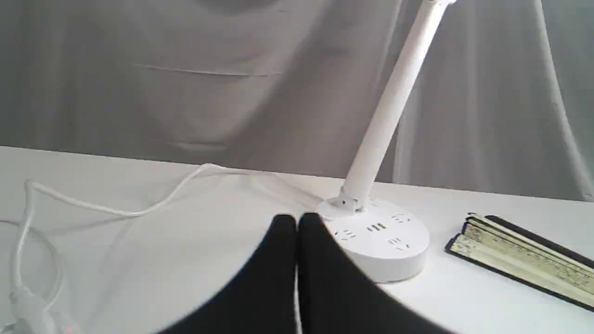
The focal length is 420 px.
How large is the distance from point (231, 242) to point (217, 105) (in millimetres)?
997

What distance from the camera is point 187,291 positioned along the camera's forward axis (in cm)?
41.2

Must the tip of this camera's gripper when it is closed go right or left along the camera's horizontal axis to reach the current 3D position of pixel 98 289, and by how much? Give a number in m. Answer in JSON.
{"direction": "left", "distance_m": 0.187}

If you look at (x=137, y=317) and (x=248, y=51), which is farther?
(x=248, y=51)

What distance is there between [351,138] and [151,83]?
2.337 ft

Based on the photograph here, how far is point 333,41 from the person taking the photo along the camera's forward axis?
1385mm

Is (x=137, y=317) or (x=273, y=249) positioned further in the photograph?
(x=137, y=317)

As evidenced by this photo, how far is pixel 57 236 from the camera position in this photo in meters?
0.473

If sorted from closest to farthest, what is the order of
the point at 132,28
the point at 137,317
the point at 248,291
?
the point at 248,291 → the point at 137,317 → the point at 132,28

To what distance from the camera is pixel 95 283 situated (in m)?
0.409

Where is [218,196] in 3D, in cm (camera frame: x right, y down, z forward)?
(-10.5, 7.7, 59.8)

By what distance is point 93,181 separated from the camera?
602mm

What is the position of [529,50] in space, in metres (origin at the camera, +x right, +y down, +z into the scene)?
(0.784, -0.303, 1.390)

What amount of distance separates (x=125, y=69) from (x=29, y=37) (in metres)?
0.318

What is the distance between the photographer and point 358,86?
1.417 metres

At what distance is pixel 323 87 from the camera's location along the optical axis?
142.3 centimetres

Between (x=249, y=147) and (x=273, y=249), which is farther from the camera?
(x=249, y=147)

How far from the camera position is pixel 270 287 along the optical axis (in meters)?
0.077

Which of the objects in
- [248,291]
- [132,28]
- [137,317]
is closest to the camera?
[248,291]

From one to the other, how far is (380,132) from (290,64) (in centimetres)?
96.6

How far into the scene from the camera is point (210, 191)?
0.610 meters

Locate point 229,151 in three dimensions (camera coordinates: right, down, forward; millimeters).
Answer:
(-223, 31, 1485)

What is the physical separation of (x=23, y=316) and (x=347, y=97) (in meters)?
1.231

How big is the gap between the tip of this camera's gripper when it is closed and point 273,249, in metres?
0.030

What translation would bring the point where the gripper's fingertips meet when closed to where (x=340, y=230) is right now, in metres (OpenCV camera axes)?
(0.055, 0.074, 0.373)

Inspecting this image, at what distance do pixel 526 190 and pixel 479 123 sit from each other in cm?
32.2

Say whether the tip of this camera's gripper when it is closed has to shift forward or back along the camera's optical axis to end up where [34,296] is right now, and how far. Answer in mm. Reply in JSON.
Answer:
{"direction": "forward", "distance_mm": 181}
